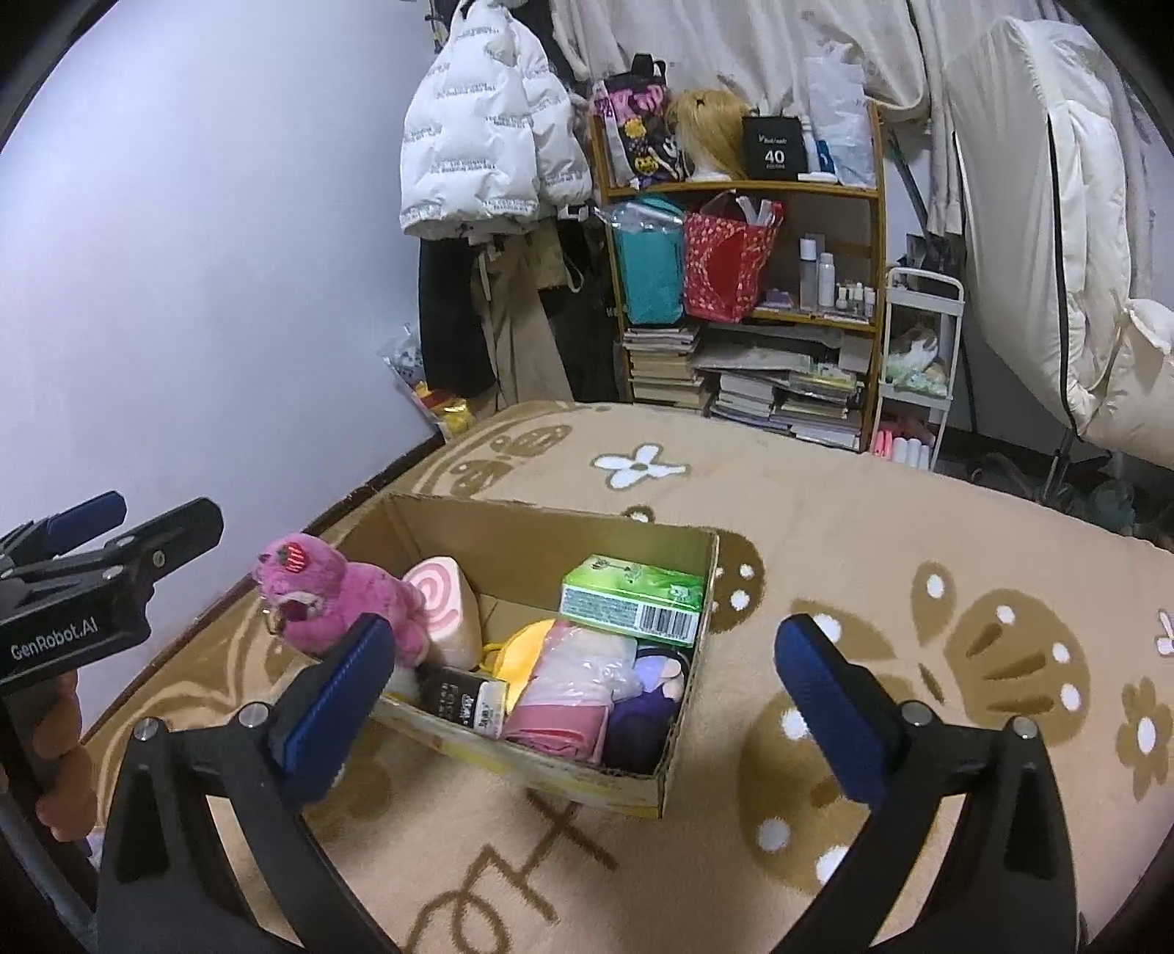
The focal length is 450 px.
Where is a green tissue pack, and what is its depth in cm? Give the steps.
Position in the image: (630, 593)
Endpoints: (561, 585), (704, 614)
Span in pixels = sqrt((704 - 561)^2 + (614 - 585)^2) = 146 px
Actual span: about 7.7 cm
Depth = focal length * actual span / span in pixels = 450 * 7.7 / 146 = 23.7 cm
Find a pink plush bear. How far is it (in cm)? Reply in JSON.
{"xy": [330, 599], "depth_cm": 22.2}
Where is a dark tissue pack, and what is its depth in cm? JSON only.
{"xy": [465, 694], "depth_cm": 24.8}
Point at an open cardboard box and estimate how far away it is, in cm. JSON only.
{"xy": [543, 529], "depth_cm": 29.0}
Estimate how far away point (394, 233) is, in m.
1.090
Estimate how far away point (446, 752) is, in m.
0.245
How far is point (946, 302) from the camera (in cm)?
68.6
